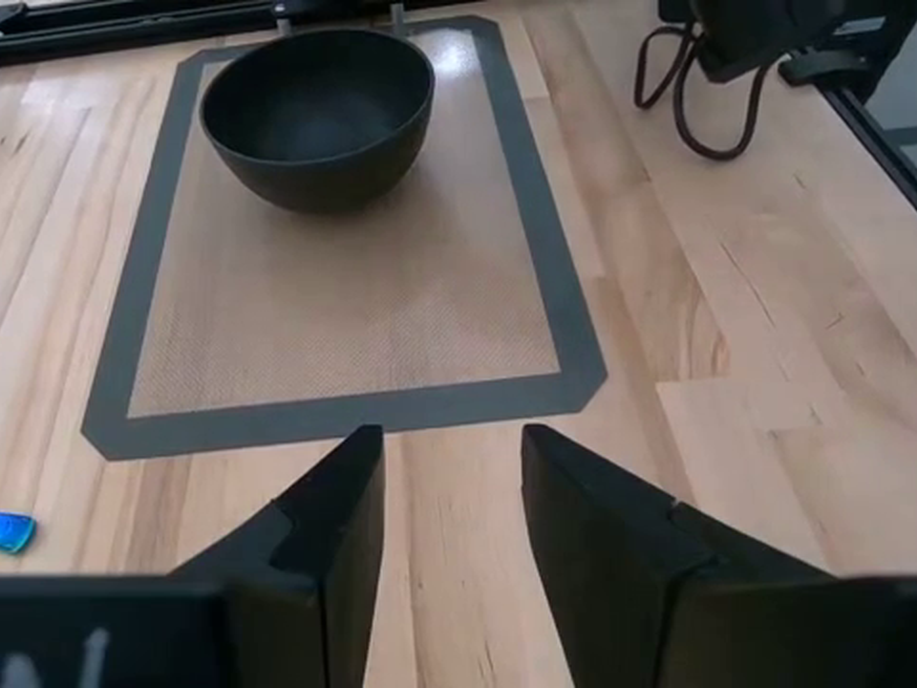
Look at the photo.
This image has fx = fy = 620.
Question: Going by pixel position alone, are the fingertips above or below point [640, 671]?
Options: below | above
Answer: above

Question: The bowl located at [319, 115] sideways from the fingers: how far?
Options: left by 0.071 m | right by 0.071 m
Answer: left by 0.071 m

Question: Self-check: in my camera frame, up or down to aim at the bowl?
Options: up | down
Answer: up

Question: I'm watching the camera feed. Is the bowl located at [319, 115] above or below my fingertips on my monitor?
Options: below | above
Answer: above

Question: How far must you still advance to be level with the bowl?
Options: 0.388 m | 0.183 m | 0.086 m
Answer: 0.388 m

